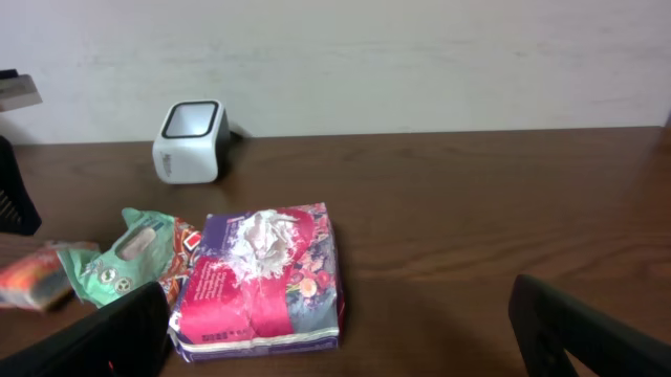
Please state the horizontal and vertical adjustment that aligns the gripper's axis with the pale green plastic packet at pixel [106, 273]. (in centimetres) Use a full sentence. To center the pale green plastic packet at pixel [106, 273] on the tool axis, the gripper moves 19.1 cm to the left and 11.3 cm down.
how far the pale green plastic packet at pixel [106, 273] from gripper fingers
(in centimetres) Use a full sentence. Measured at the fingertips, my distance to the pale green plastic packet at pixel [106, 273] is 27.1 cm.
